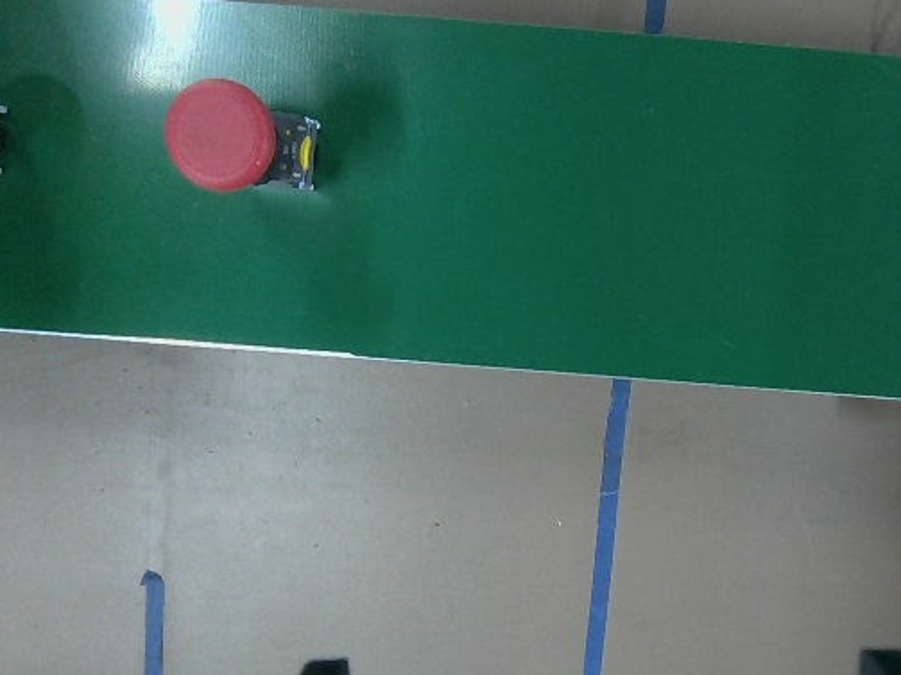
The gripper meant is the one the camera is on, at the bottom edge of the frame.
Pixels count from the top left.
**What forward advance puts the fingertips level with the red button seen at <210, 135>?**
15.7 centimetres forward.

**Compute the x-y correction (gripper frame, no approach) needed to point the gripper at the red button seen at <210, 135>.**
13.4 centimetres left and 12.9 centimetres up, then it's aligned.

